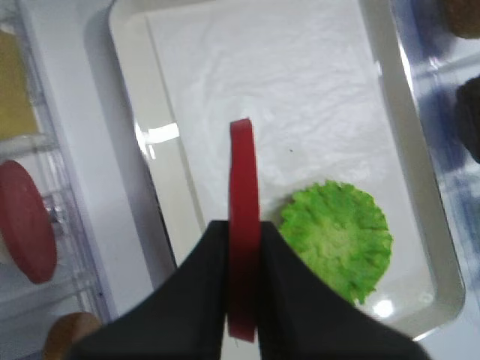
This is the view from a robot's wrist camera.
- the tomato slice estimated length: 7.0 cm
